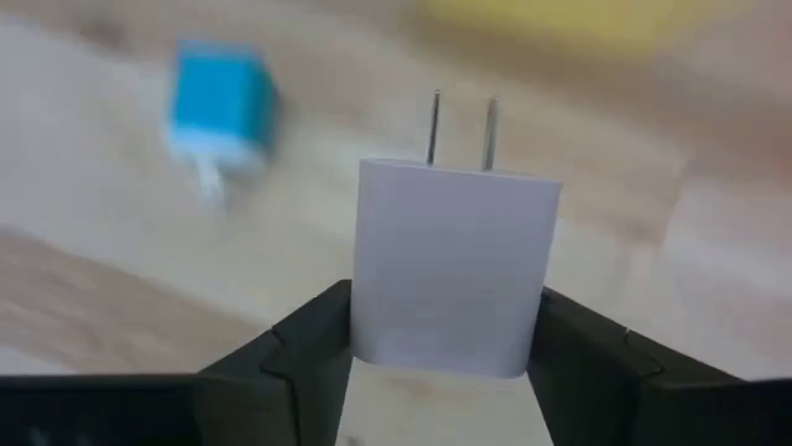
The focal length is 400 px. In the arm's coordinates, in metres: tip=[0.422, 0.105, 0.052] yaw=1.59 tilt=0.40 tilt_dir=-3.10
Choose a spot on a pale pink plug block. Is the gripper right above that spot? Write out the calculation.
Pale pink plug block: at (452, 253)
Going straight down, the gripper lands at: (435, 293)
Offset right in the picture ≈ 0.001 m
Offset up in the picture ≈ 0.012 m
Picture right, in the arm's axes = (cos(yaw), sin(yaw)) = (cos(1.59), sin(1.59)) = (-0.019, 1.000)
Picture up, in the arm's axes = (-sin(yaw), cos(yaw)) = (-1.000, -0.019)
Move = offset right × picture right + offset up × picture up = 0.001 × (-0.019, 1.000) + 0.012 × (-1.000, -0.019) = (-0.012, 0.001) m
New position = tip + move = (0.422, 0.105) + (-0.012, 0.001) = (0.410, 0.106) m
Distance to move = √((-0.012)² + 0.001²) = 0.012 m
Lined up (within 0.02 m)? 0.012 < 0.02, so yes
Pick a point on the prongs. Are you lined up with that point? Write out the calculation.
Prongs: at (490, 134)
Going straight down, the gripper lands at: (435, 293)
Offset right in the picture ≈ 0.031 m
Offset up in the picture ≈ 0.062 m
Picture right, in the arm's axes = (cos(yaw), sin(yaw)) = (cos(1.59), sin(1.59)) = (-0.019, 1.000)
Picture up, in the arm's axes = (-sin(yaw), cos(yaw)) = (-1.000, -0.019)
Move = offset right × picture right + offset up × picture up = 0.031 × (-0.019, 1.000) + 0.062 × (-1.000, -0.019) = (-0.063, 0.030) m
New position = tip + move = (0.422, 0.105) + (-0.063, 0.030) = (0.359, 0.135) m
Distance to move = √((-0.063)² + 0.030²) = 0.070 m
Lined up (within 0.02 m)? 0.070 ≥ 0.02, so no
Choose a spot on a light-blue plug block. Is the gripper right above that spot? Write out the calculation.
Light-blue plug block: at (222, 105)
Going straight down, the gripper lands at: (435, 293)
Offset right in the picture ≈ -0.075 m
Offset up in the picture ≈ 0.064 m
Picture right, in the arm's axes = (cos(yaw), sin(yaw)) = (cos(1.59), sin(1.59)) = (-0.019, 1.000)
Picture up, in the arm's axes = (-sin(yaw), cos(yaw)) = (-1.000, -0.019)
Move = offset right × picture right + offset up × picture up = -0.075 × (-0.019, 1.000) + 0.064 × (-1.000, -0.019) = (-0.063, -0.076) m
New position = tip + move = (0.422, 0.105) + (-0.063, -0.076) = (0.359, 0.029) m
Distance to move = √((-0.063)² + (-0.076)²) = 0.099 m
Lined up (within 0.02 m)? 0.099 ≥ 0.02, so no
